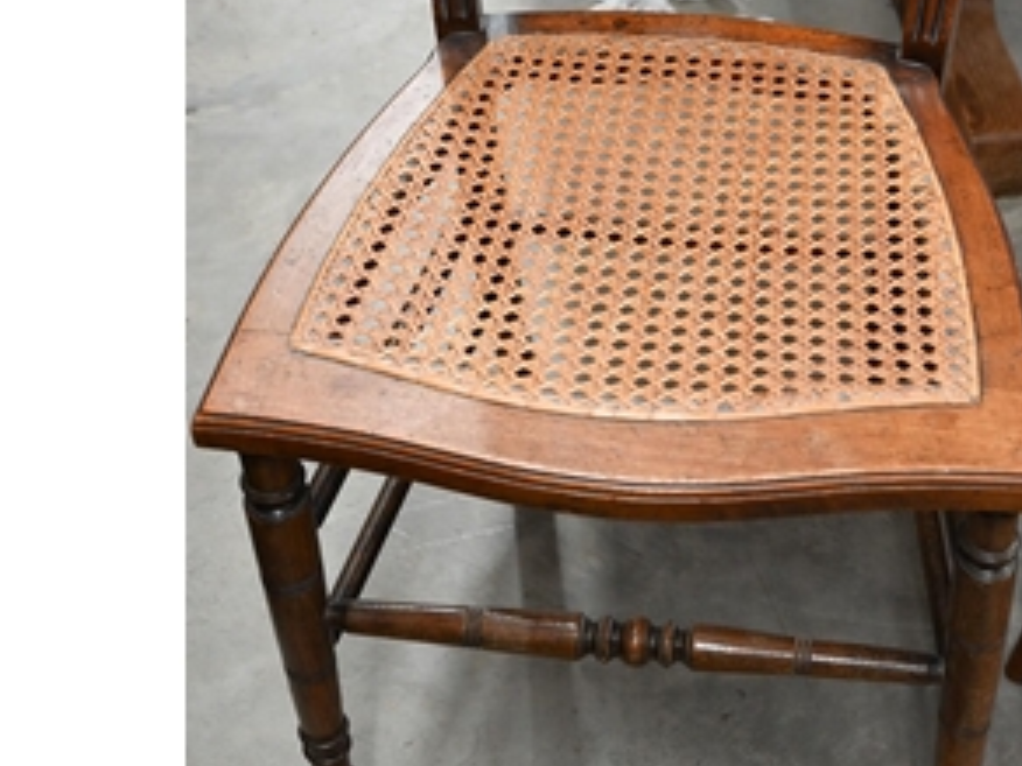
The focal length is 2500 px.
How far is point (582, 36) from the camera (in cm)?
151.6
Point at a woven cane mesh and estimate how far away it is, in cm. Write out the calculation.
Location: (652, 239)
Edge pixels: (337, 239), (953, 239)
Apparent size = 953 − 337 = 616 px
Physical size ≈ 33.8 cm
Distance = focal length × physical size / apparent size = 2500 × 33.8 / 616 = 137.2 cm
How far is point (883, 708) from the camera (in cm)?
162.8
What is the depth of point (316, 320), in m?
1.324
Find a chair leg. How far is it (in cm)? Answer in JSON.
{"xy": [306, 634], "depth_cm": 139.8}
